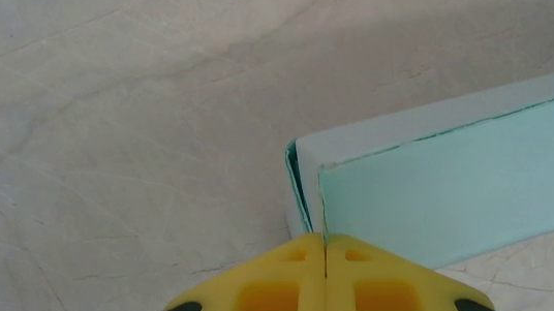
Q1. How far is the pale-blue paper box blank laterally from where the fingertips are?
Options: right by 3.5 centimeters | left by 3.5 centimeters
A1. right by 3.5 centimeters

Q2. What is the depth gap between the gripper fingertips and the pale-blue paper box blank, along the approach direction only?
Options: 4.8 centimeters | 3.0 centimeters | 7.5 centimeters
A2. 3.0 centimeters

